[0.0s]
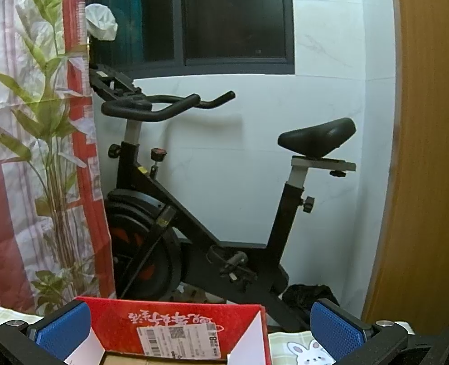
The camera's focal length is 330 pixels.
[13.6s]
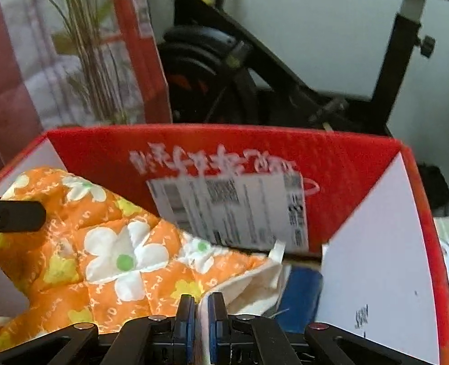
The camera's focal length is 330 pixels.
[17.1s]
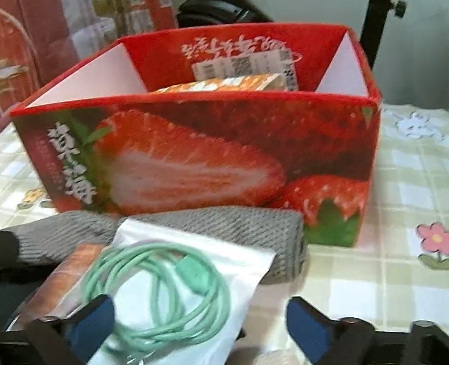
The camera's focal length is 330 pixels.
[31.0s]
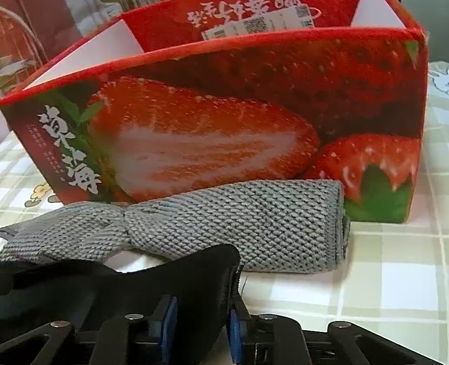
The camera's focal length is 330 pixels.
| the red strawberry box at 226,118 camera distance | 19.1cm |
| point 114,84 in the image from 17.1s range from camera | 41.0cm |
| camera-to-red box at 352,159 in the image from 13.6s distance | 22.3cm |
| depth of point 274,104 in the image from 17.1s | 20.1cm |
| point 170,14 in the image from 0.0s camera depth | 143.6cm |
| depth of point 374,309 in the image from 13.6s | 15.9cm |
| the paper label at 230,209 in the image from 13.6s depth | 27.6cm |
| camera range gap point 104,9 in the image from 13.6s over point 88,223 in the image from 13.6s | 49.2cm |
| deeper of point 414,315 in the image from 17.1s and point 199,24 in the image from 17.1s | point 199,24 in the image from 17.1s |
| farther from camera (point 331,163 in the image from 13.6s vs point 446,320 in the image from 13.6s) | point 331,163 in the image from 13.6s |
